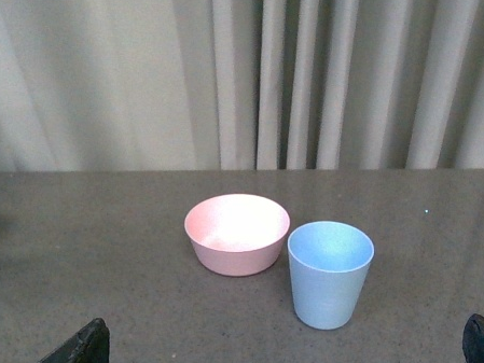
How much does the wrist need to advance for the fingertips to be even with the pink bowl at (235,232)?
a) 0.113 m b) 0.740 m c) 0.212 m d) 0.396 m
d)
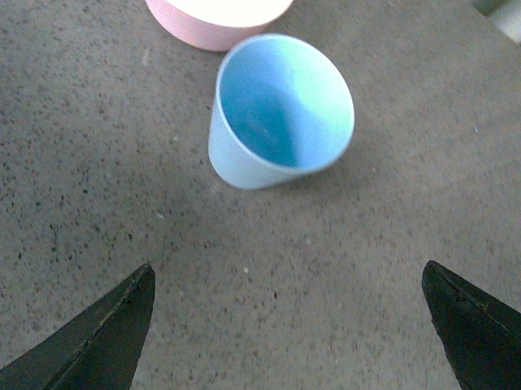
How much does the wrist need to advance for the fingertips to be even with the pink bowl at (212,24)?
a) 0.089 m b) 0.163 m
b)
